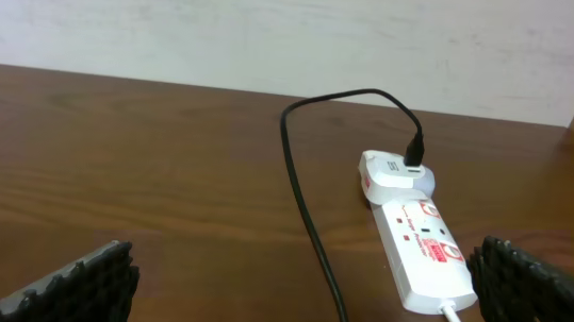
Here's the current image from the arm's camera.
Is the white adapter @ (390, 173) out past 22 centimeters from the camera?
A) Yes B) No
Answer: A)
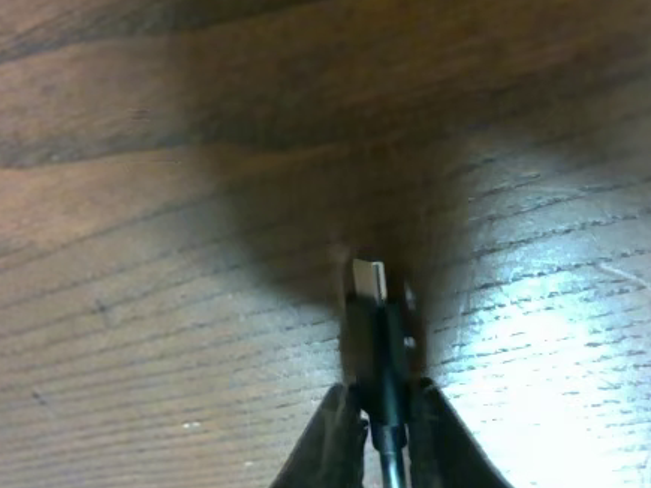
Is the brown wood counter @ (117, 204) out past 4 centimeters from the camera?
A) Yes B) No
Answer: A)
